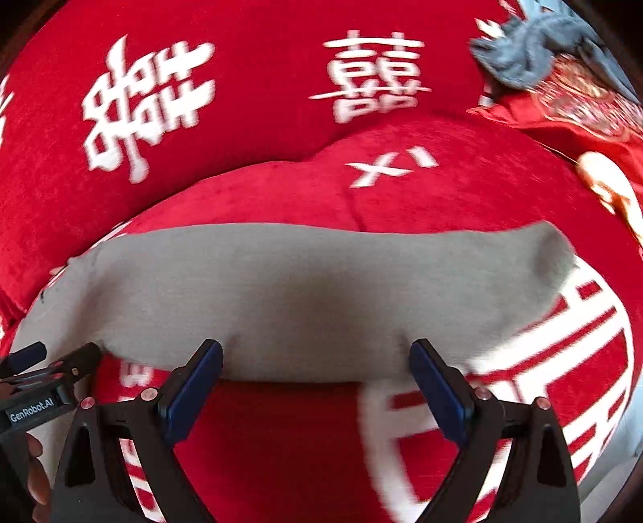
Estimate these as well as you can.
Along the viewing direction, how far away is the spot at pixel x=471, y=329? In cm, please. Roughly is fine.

Somewhere near 13 cm.

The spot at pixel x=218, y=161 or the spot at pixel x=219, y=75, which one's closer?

The spot at pixel x=219, y=75 is closest.

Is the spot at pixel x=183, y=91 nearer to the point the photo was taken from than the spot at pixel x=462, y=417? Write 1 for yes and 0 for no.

0

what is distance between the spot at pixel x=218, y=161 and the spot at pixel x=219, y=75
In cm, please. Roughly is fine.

About 12 cm, straight-line.

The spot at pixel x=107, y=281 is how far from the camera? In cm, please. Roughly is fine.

19 cm.

